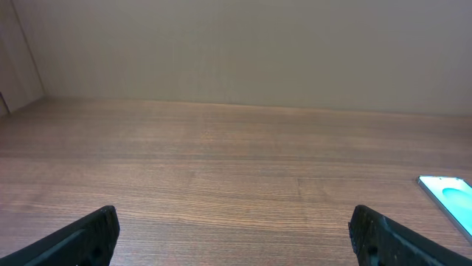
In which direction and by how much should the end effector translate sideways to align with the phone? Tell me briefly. Looks like 32.2 cm to the right.
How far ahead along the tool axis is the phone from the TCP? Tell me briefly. Around 21.7 cm forward.
